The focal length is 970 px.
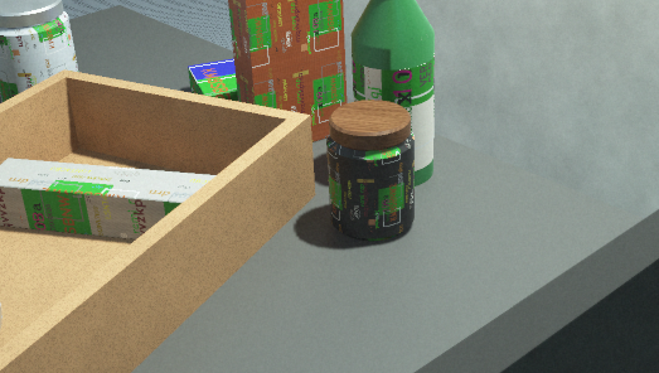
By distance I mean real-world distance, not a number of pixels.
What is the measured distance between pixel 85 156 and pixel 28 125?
6.7 cm

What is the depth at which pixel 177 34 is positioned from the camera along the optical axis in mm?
1178

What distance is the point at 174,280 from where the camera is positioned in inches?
25.69

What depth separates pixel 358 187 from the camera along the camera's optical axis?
0.724 meters

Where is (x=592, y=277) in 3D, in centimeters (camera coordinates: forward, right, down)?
(36.3, 9.9, 3.4)

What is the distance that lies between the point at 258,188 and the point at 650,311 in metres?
0.393

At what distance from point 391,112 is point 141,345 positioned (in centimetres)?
25.4

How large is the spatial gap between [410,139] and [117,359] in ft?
0.890

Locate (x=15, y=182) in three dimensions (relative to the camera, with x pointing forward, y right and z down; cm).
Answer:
(77.5, -25.2, -0.4)

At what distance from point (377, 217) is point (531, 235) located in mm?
122

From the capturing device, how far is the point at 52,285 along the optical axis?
2.344ft

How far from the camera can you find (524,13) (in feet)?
3.746

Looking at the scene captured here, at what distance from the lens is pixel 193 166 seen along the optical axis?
85.3cm

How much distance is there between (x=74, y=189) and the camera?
2.492 ft

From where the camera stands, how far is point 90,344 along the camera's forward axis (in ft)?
1.916

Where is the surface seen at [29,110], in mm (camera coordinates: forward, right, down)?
(845, -262, -67)

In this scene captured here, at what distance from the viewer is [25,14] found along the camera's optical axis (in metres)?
0.901
